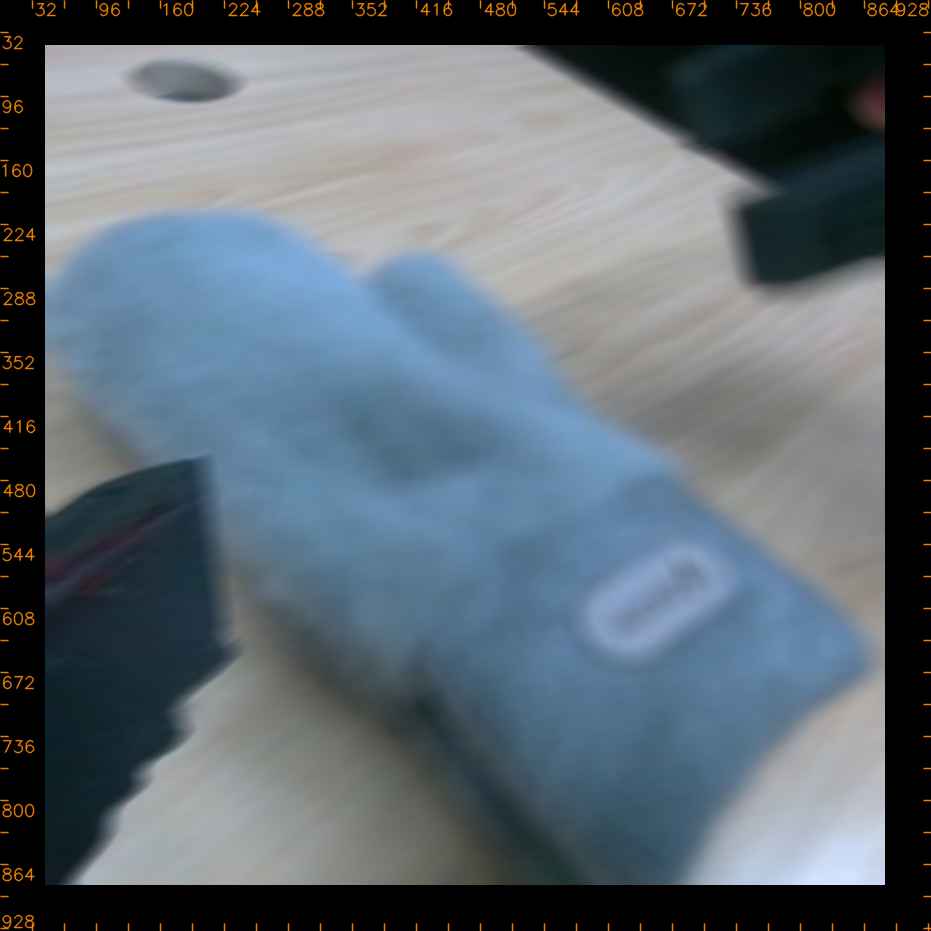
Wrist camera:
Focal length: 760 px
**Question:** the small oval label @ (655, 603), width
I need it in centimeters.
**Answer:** 1.6 cm.

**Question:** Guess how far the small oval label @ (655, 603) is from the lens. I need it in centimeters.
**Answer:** 14.7 cm.

